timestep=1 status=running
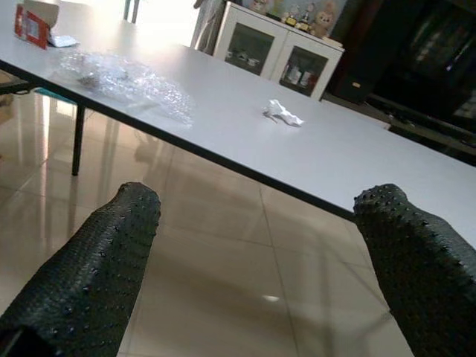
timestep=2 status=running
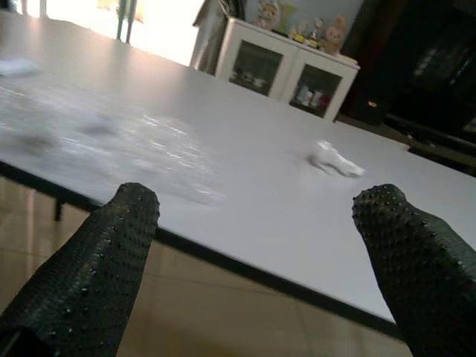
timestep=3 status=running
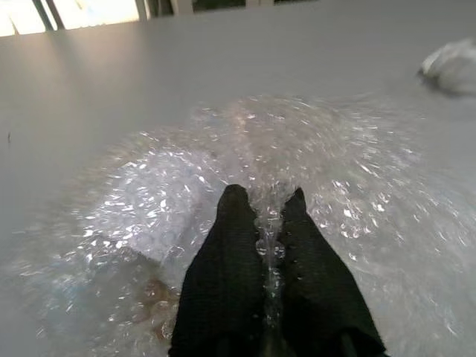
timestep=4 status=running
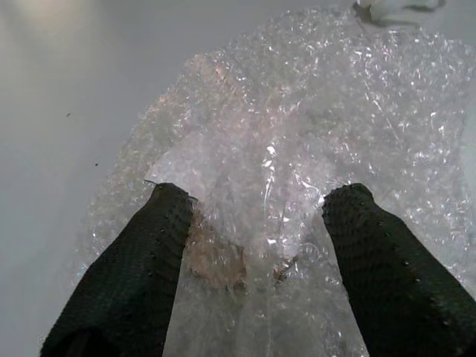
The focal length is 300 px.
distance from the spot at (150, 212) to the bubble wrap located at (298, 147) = 6.0 cm
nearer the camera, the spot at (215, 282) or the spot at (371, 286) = the spot at (371, 286)
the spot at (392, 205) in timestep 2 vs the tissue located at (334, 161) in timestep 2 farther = the tissue located at (334, 161) in timestep 2
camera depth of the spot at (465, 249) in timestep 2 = 6.5 cm
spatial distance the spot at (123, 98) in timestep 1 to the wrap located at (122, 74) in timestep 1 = 4.1 cm
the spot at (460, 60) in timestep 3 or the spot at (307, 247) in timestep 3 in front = the spot at (307, 247) in timestep 3
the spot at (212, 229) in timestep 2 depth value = 24.5 cm
